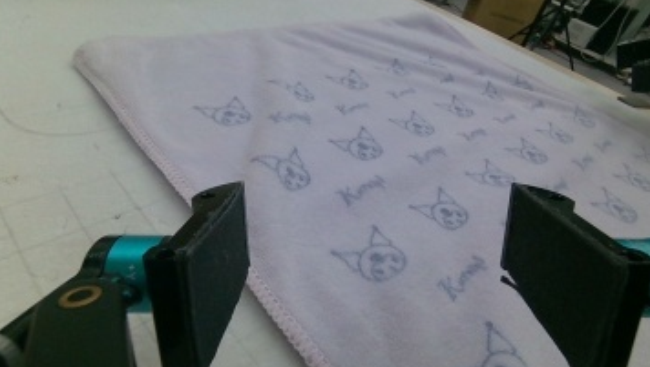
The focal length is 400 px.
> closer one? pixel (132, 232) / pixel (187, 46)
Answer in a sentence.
I'd say pixel (132, 232).
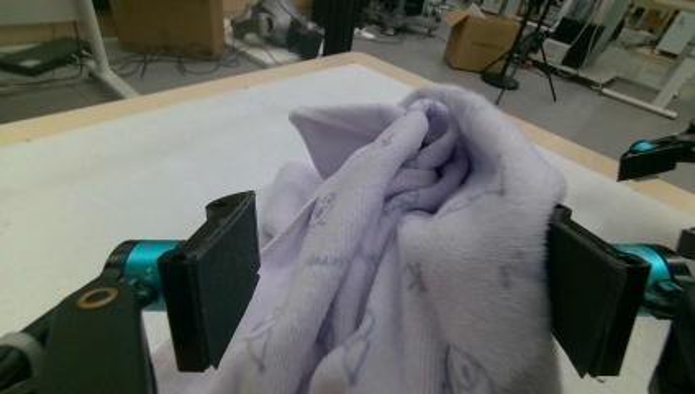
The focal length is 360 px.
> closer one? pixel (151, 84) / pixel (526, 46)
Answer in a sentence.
I'd say pixel (151, 84).
